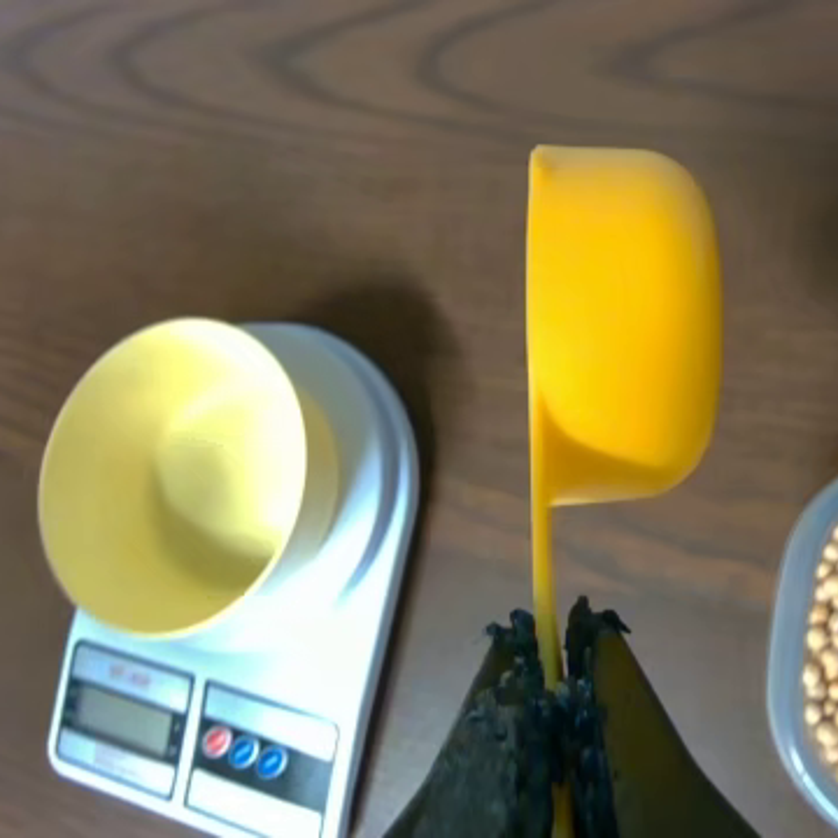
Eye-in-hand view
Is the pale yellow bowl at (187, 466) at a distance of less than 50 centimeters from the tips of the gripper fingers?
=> Yes.
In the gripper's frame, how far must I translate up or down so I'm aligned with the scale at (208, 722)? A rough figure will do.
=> 7 inches down.
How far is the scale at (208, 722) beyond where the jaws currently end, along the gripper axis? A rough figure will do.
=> 7 inches.
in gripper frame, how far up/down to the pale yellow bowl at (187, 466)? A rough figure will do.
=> 3 inches down.
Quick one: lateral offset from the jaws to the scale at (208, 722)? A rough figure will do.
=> 6 inches left.
